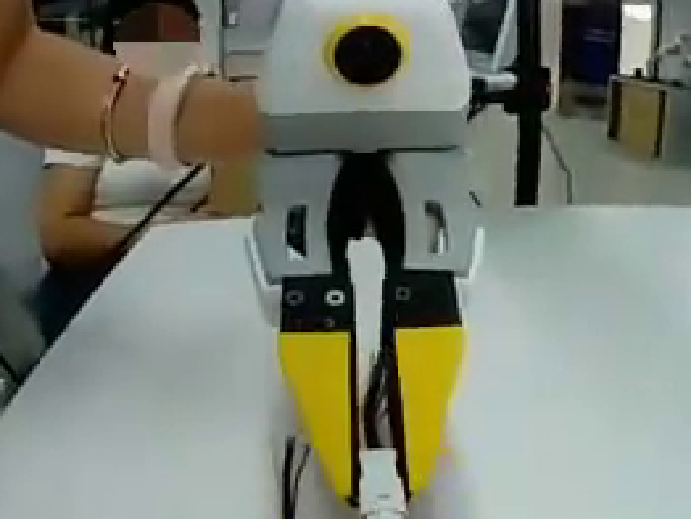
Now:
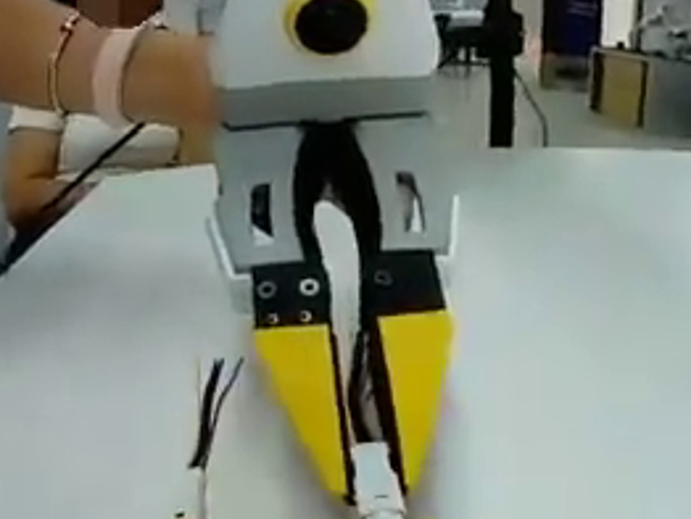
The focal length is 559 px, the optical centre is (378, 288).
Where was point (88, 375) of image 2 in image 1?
[164, 438]
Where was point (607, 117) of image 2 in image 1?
[625, 146]
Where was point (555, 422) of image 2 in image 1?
[578, 490]
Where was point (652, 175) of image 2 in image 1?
[670, 232]
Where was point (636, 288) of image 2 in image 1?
[652, 359]
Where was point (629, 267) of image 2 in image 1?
[646, 337]
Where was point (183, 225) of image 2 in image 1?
[227, 272]
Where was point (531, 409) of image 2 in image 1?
[559, 478]
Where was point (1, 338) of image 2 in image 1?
[71, 395]
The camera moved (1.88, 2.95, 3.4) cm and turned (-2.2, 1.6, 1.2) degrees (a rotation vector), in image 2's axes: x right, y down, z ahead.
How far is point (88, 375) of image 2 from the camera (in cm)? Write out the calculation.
Same point in image 1: (164, 438)
Lens distortion: too large to triangulate
Depth ~ 23.5 cm
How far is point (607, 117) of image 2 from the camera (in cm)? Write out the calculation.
Same point in image 1: (625, 146)
Lens distortion: too large to triangulate
Depth ~ 475.4 cm
